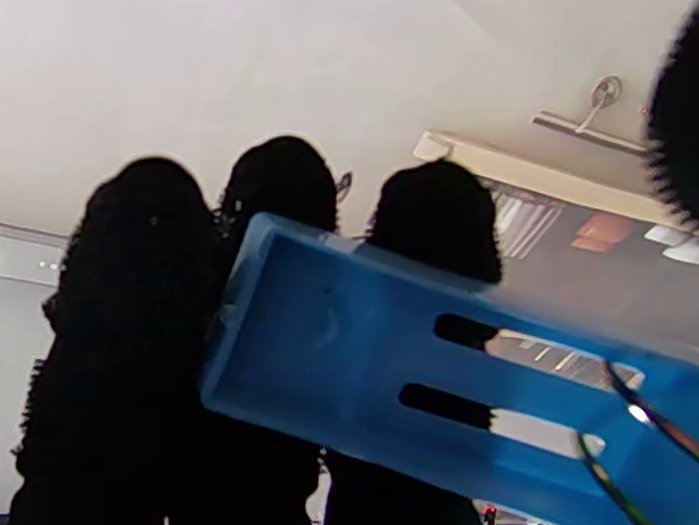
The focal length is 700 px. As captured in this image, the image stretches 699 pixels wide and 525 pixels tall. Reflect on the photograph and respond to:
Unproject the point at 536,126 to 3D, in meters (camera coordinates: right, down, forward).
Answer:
(0.176, -0.132, 0.751)

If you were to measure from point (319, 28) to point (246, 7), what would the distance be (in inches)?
2.64

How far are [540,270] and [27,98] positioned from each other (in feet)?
2.10

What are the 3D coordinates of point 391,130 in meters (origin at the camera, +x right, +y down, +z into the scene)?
(0.035, -0.124, 0.694)

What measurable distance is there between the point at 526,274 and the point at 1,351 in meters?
0.63

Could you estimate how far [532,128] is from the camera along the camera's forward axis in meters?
0.75

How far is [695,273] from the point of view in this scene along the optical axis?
3.346 feet

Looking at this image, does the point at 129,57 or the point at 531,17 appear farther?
the point at 531,17

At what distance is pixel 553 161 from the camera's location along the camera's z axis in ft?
2.58

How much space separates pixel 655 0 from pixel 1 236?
630 millimetres

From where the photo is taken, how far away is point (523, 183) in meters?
0.78

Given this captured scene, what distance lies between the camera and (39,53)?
0.53 m

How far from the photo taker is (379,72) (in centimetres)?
65.1

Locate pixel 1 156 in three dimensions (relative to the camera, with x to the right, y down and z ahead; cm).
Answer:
(-29.8, -9.3, 56.5)

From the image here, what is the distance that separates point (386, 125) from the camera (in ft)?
2.25

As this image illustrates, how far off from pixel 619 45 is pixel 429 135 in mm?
188

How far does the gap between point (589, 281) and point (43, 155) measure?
2.280 feet

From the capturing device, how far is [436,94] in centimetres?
68.6

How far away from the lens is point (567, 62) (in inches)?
28.21
